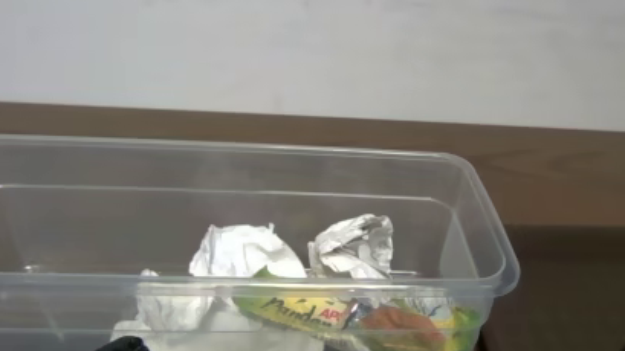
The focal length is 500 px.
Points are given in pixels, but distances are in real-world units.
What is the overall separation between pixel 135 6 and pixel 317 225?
0.37 metres

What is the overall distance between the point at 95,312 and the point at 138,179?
0.13 metres

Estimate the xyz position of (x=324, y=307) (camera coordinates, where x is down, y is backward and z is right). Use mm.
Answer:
(61, -228, 6)

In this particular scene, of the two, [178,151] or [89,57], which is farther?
[89,57]

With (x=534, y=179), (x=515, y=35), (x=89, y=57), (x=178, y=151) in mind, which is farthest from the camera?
(x=89, y=57)

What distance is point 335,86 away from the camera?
1.965 ft

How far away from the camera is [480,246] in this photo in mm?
262

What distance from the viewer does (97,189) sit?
1.122 feet

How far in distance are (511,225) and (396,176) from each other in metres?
0.14

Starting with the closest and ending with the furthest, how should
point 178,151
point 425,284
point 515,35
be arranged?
point 425,284 < point 178,151 < point 515,35

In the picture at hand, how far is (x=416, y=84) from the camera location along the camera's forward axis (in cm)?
59.2

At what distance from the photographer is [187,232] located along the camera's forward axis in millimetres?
350

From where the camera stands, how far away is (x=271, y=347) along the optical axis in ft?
0.81

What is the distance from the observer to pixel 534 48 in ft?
1.84

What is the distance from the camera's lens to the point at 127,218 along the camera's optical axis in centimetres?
34.9

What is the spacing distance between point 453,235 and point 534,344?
0.09 m

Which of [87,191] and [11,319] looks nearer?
[11,319]

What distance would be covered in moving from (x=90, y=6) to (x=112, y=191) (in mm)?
318

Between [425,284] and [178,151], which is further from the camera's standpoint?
[178,151]

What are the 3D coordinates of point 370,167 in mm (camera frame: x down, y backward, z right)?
(-5, -325, 39)

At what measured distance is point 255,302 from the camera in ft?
0.75

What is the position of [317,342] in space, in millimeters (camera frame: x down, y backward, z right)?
(83, -246, 3)

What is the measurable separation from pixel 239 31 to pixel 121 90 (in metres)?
0.16
